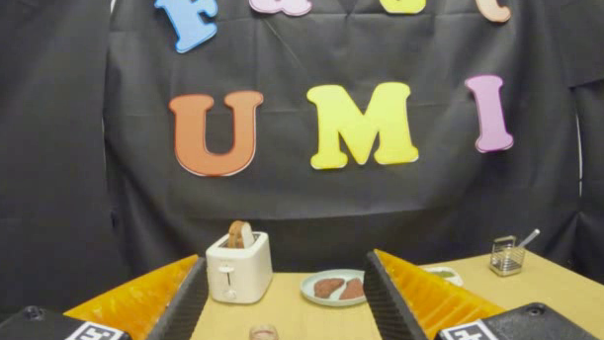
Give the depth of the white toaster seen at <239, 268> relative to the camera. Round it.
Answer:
0.72m
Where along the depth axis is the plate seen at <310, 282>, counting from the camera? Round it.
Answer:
0.86m
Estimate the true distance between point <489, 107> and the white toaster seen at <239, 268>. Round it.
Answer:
0.98m
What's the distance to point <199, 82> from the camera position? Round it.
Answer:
1.02m
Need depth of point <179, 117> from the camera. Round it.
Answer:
1.02m
